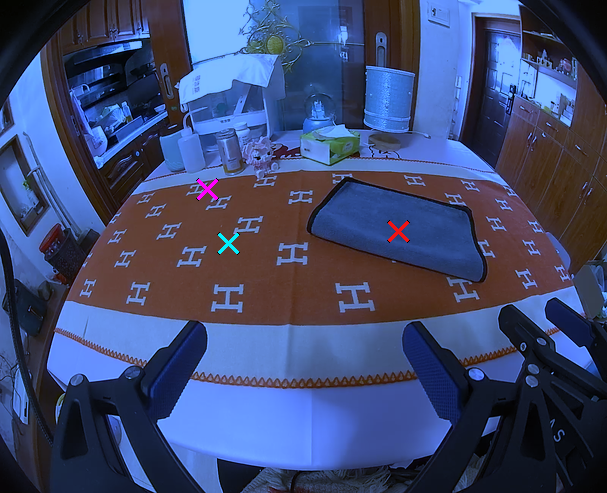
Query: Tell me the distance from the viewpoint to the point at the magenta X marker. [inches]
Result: 20.0
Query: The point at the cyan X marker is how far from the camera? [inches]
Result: 15.1
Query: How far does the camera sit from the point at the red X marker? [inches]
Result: 14.2
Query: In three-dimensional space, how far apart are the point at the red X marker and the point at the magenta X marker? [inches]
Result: 16.9
